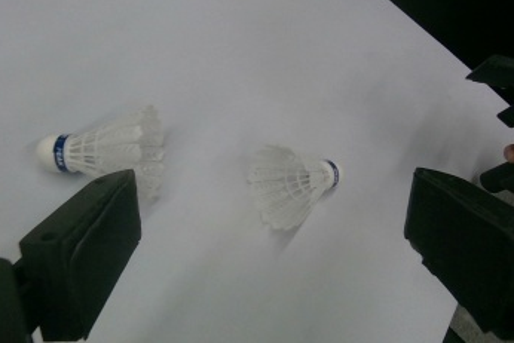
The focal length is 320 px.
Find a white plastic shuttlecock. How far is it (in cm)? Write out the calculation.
Position in the image: (291, 177)
Opposite edges: (249, 178), (317, 199)
Span in pixels = sqrt((317 - 249)**2 + (199 - 178)**2) = 71 px
Real span ~ 5.8 cm
Distance from the camera = focal length * real span / span in pixels = 320 * 5.8 / 71 = 26.1 cm
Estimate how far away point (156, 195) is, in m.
0.240
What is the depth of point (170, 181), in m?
0.248
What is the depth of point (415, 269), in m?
0.281
